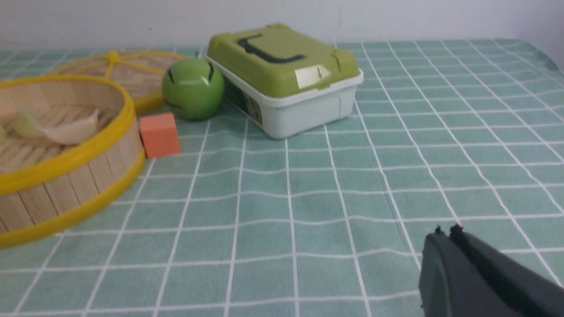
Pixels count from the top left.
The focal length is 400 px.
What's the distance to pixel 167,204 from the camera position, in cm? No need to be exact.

Close to 37 cm.

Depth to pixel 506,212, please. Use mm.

I'd say 351 mm.

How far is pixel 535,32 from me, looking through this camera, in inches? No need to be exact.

29 in.

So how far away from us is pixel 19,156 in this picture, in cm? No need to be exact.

Estimated at 40 cm.

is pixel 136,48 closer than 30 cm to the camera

no

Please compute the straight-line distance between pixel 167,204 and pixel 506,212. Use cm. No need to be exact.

Close to 30 cm.

